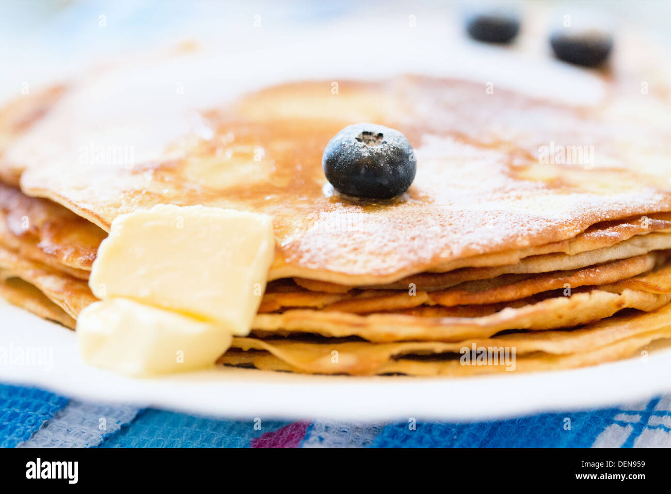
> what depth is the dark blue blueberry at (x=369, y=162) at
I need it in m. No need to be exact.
0.16 m
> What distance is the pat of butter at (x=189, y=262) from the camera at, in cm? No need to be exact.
15 cm
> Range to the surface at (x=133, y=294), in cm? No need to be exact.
15 cm
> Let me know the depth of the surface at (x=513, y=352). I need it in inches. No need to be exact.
6 in
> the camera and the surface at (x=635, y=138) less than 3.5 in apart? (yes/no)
No
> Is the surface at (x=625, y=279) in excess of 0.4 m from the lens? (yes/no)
No
